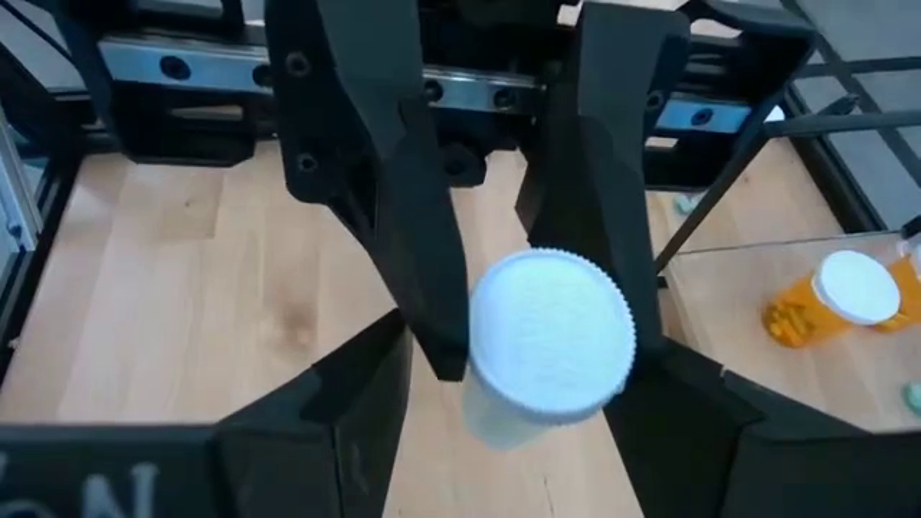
Prompt: If the two objects were slid sideways until they lined up along the camera's line of sight, which would be blocked from view, the white cap at (551, 321) or the bottle at (842, 297)?
Response: the bottle

Prompt: Which way, left or right, is the correct direction to pan the camera to centre the bottle at (842, 297)?
Response: right

Prompt: Which way, left or right in the image, would the bottle at (842, 297) be shoved if the white cap at (551, 321) were pushed straight into it?
Response: right

